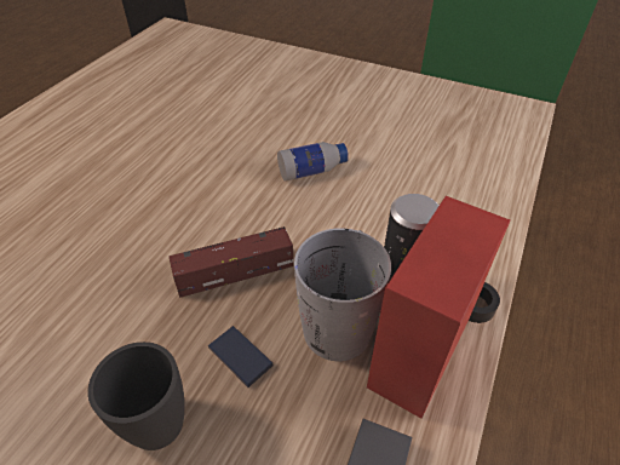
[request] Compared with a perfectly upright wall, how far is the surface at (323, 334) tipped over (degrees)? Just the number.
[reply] 4
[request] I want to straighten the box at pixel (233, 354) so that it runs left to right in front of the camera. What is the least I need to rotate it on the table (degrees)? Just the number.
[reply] 44
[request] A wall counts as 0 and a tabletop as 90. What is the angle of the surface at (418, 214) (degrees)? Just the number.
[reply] 90
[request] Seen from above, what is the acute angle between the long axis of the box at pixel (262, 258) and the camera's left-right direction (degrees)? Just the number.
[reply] 20
